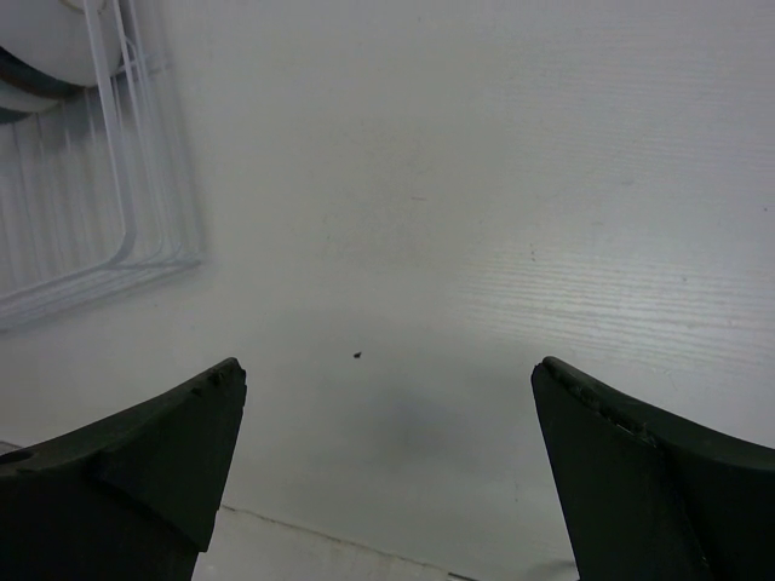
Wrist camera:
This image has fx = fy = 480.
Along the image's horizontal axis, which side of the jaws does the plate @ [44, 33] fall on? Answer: Left.
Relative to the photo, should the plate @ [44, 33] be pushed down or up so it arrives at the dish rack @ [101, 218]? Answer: Down.
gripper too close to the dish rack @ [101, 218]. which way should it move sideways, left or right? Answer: Right.
